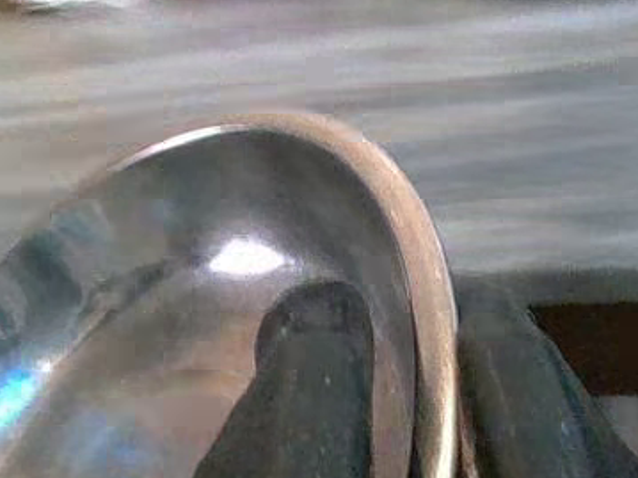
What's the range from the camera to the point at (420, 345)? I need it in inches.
3.3in
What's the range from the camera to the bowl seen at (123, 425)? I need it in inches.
6.7in
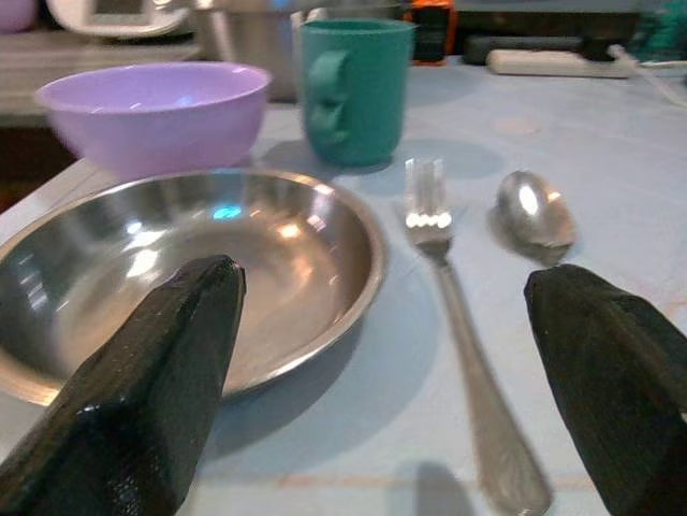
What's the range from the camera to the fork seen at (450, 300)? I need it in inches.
8.0in
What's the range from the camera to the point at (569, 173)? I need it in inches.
13.1in
